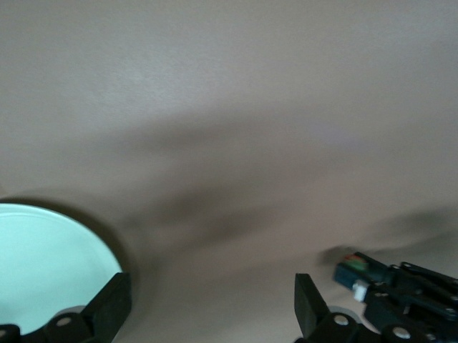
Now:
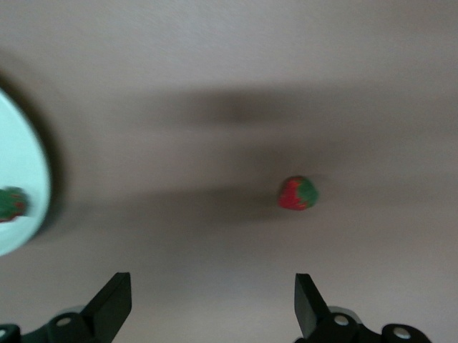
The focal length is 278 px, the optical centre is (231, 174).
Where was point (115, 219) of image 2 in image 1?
[181, 302]
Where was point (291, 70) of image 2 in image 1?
[300, 151]
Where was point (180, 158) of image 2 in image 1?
[228, 237]
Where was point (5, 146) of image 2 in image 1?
[82, 267]
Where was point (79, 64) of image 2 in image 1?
[138, 186]
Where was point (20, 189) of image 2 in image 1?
hidden
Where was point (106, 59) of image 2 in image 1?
[159, 177]
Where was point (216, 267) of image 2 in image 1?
[271, 319]
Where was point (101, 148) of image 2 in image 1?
[163, 246]
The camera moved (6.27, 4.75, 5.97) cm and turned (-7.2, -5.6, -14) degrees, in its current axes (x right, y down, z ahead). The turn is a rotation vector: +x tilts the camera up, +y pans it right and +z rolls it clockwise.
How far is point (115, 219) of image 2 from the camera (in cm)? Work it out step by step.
Match in image 1: (181, 302)
Lens distortion: small
Corrected for the turn = (181, 302) rotated by (7.2, 5.6, 14) degrees = (187, 249)
Parallax in x = 187 − 115 = 72 px
Pixels from centre = 187 − 231 = -44 px
Depth = (focal length × move right − pixels from centre × move ahead) / parallax = (278 × 6.27 − (-44) × 5.97) / 72 = (1743.06 − (-262.68)) / 72 = 2005.74 / 72 = 27.9 cm
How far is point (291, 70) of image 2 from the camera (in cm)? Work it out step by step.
Match in image 1: (300, 151)
Lens distortion: small
Corrected for the turn = (300, 151) rotated by (7.2, 5.6, 14) degrees = (339, 136)
Parallax in y = 136 − 70 = 66 px
Pixels from centre = 136 − 174 = -38 px
Depth = (focal length × move down − pixels from centre × move ahead) / parallax = (278 × 4.75 − (-38) × 5.97) / 66 = (1320.5 − (-226.86)) / 66 = 1547.36 / 66 = 23.4 cm
